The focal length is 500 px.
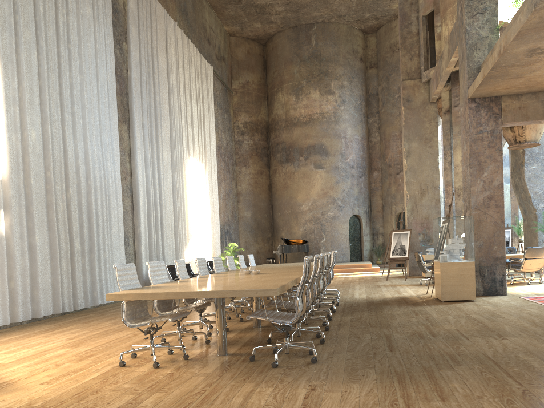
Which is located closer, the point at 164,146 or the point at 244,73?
the point at 164,146

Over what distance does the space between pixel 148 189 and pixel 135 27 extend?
4.28m

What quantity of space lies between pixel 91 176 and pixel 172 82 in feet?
21.7

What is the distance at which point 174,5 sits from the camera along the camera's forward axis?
1782cm

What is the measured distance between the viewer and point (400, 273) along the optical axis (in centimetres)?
1856

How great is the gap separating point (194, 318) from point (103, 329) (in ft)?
5.02

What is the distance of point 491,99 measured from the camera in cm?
1005

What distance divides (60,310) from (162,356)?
15.9 ft

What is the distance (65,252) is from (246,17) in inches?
670

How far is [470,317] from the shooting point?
7.05m

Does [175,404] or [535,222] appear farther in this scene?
[535,222]

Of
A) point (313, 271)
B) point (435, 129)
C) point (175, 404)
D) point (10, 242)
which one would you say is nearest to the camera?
point (175, 404)

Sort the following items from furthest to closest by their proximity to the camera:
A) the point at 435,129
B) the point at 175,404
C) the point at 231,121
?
the point at 231,121 → the point at 435,129 → the point at 175,404

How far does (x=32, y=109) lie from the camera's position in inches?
363

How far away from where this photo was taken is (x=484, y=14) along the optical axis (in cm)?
1021

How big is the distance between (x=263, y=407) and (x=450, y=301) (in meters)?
6.73

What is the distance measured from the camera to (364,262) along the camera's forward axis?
23354mm

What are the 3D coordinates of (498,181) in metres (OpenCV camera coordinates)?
(4.37, -0.42, 9.89)

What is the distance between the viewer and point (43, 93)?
9547 millimetres

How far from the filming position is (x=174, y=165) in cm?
1594

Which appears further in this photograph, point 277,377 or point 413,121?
point 413,121

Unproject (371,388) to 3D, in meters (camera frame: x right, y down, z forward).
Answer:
(0.76, 1.40, 3.69)

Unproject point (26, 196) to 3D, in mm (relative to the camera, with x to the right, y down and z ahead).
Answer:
(-4281, -125, 8793)
